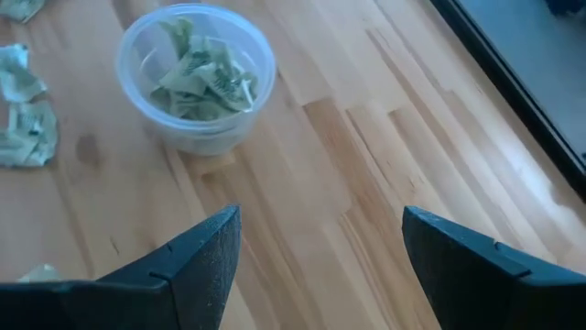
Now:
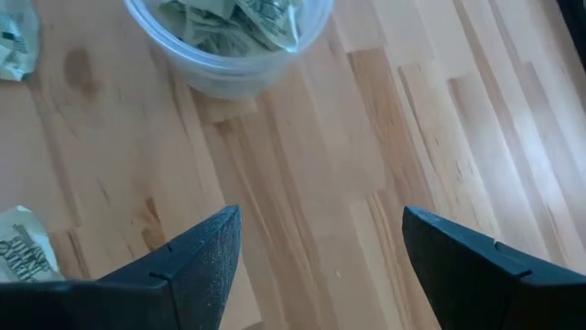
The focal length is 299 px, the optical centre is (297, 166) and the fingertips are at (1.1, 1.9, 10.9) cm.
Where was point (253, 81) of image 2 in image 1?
[227, 136]
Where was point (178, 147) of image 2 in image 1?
[172, 199]
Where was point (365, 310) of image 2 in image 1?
[354, 319]
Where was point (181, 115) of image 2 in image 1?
[174, 175]
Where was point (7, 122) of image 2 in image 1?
[32, 199]
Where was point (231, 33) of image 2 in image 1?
[205, 104]
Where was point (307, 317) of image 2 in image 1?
out of view
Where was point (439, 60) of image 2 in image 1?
[377, 98]
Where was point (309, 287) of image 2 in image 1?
[299, 304]
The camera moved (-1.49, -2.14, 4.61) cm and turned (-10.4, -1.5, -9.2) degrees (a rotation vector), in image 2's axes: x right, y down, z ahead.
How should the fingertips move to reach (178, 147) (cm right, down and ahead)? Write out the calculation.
Match in image 1: (172, 199)
Lens distortion: small
With the camera's turn undone = (172, 199) rotated by (10.4, 1.5, 9.2) degrees = (182, 125)
Disparity in y = 125 - 147 = -22 px
Pixels from centre = 125 - 166 = -41 px
Depth = (focal length × move down - pixels from centre × move ahead) / disparity = (299 × (-2.14) - (-41) × 4.61) / (-22) = (-639.86 - (-189.01)) / (-22) = -450.85 / (-22) = 20.5 cm
Right of the camera ≈ -8.3 cm
Down from the camera ≈ -1.4 cm
Offset = (right, down, depth) - fingertips = (-8.3, -1.4, 20.5) - (1.1, 1.9, 10.9) = (-9.4, -3.3, 9.6) cm
Would the fingertips close on that exact spot? no
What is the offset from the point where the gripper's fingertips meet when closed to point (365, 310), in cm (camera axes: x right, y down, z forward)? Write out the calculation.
Match in image 1: (354, 319)
Lens distortion: small
With the camera's turn undone = (354, 319) rotated by (10.4, 1.5, 9.2) degrees = (338, 263)
Disparity in y = 263 - 310 = -47 px
Pixels from centre = 263 - 166 = 97 px
Depth = (focal length × move down - pixels from centre × move ahead) / disparity = (299 × (-2.14) - 97 × 4.61) / (-47) = (-639.86 - 447.17) / (-47) = -1087.03 / (-47) = 23.1 cm
Right of the camera = (x - centre x) × depth / focal length = (365 - 297) × 23.1 / 299 = 5.3 cm
Down from the camera = (y - centre y) × depth / focal length = (310 - 166) × 23.1 / 299 = 11.1 cm
Offset = (right, down, depth) - fingertips = (5.3, 11.1, 23.1) - (1.1, 1.9, 10.9) = (4.2, 9.2, 12.2) cm
Would the fingertips close on that exact spot? no
